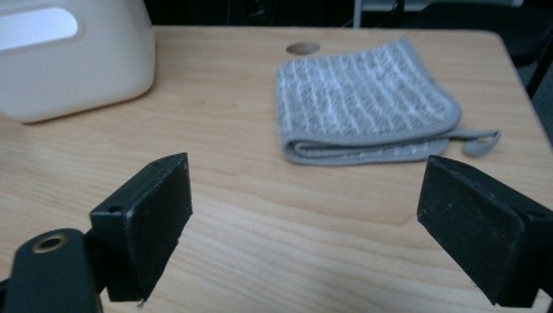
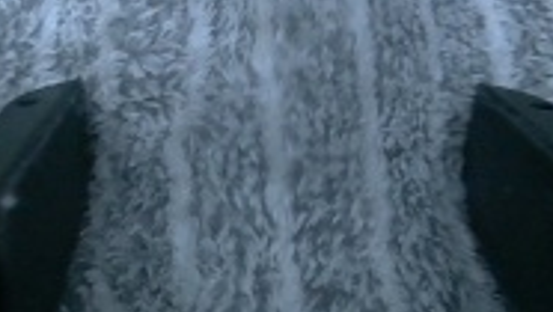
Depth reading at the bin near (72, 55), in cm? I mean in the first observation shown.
Approx. 28.7 centimetres.
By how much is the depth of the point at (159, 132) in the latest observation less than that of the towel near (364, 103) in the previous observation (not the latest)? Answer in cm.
15.9 centimetres.
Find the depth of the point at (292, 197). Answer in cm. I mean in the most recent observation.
Approx. 9.3 centimetres.
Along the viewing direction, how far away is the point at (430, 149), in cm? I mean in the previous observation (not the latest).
Approx. 21.9 centimetres.
